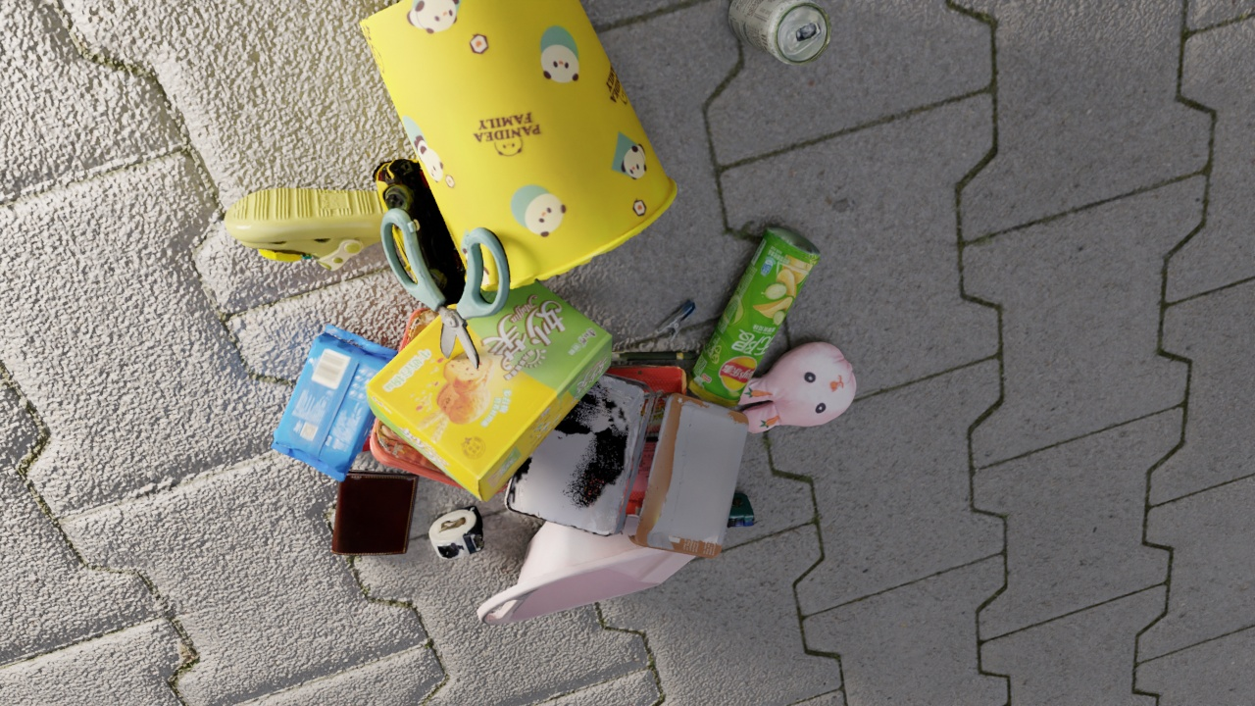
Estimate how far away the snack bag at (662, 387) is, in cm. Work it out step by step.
Edge pixels: (614, 365), (637, 512)
True size across the line of sight ≈ 18.7 cm
Size in pixels = √((637 − 614)² + (512 − 365)²) = 149 px
Focal length ≈ 900 px
Distance from the camera = focal length × true size / size in pixels = 900 × 18.7 / 149 = 113.0 cm
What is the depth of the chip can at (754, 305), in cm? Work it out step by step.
Edge pixels: (798, 232), (707, 400)
True size across the line of sight ≈ 22.7 cm
Size in pixels = √((798 − 707)² + (400 − 232)²) = 191 px
Distance from the camera = focal length × true size / size in pixels = 900 × 22.7 / 191 = 107.0 cm
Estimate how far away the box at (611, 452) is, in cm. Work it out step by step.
Edge pixels: (522, 464), (732, 516)
True size across the line of sight ≈ 24.5 cm
Size in pixels = √((732 − 522)² + (516 − 464)²) = 216 px
Distance from the camera = focal length × true size / size in pixels = 900 × 24.5 / 216 = 102.1 cm
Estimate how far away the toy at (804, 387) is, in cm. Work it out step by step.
Edge pixels: (741, 395), (855, 394)
True size across the line of sight ≈ 14.5 cm
Size in pixels = √((855 − 741)² + (395 − 394)²) = 114 px
Distance from the camera = focal length × true size / size in pixels = 900 × 14.5 / 114 = 114.5 cm
